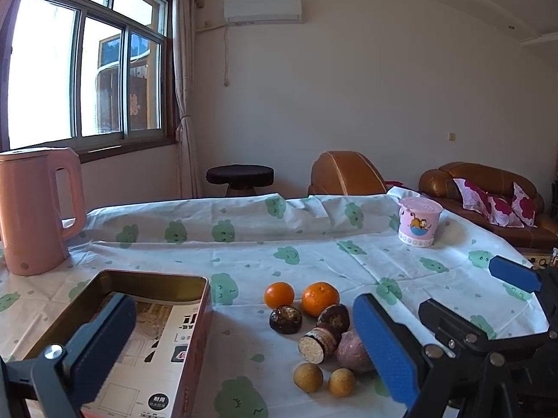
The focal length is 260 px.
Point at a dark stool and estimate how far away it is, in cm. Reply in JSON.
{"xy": [242, 178], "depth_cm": 212.6}
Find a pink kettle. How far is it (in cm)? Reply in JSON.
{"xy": [28, 205], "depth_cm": 33.0}
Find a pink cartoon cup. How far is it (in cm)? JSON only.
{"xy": [420, 213], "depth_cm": 43.1}
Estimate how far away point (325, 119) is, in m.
2.336
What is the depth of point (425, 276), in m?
0.353
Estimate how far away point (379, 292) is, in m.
0.319
